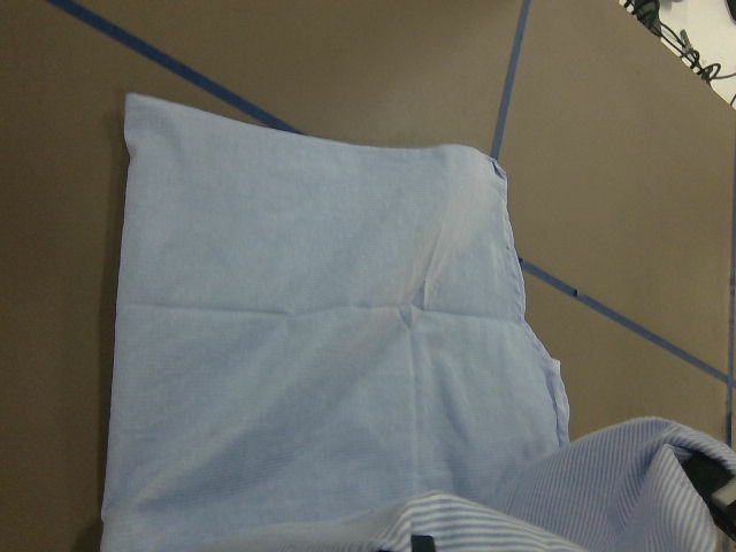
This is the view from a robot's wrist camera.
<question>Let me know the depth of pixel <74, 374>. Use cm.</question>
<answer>Approx. 30.9 centimetres</answer>
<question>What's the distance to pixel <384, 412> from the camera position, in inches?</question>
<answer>Approx. 15.7 inches</answer>
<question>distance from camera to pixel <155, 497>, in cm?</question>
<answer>Approx. 31.6 centimetres</answer>
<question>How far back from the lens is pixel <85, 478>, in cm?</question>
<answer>Approx. 30.1 centimetres</answer>
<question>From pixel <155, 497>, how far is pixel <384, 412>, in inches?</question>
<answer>Approx. 6.5 inches</answer>
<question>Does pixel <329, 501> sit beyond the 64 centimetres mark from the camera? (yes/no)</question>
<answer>No</answer>
